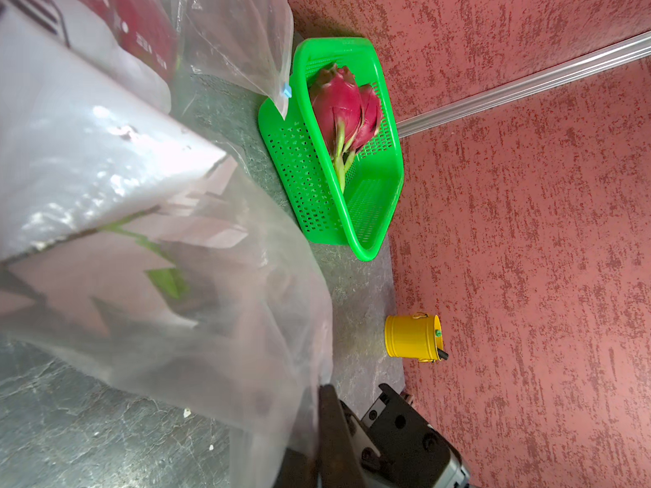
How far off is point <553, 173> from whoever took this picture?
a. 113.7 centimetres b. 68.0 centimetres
b.
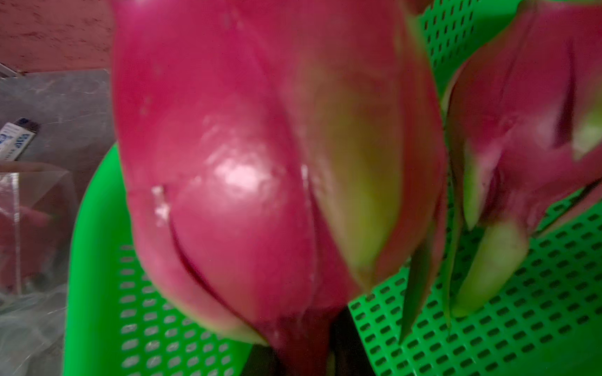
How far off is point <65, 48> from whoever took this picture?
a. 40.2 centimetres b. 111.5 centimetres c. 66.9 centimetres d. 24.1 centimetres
a.
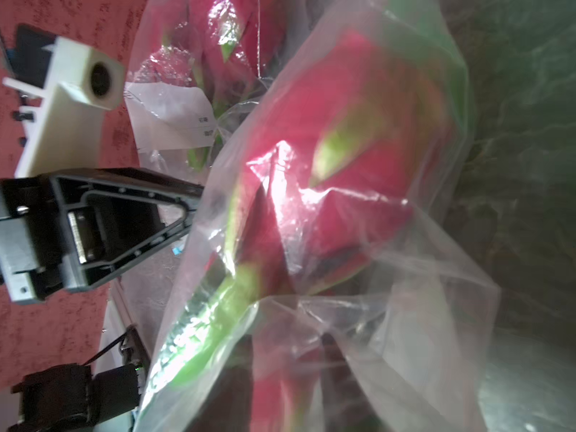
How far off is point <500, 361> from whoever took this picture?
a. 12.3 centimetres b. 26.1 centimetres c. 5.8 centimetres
a.
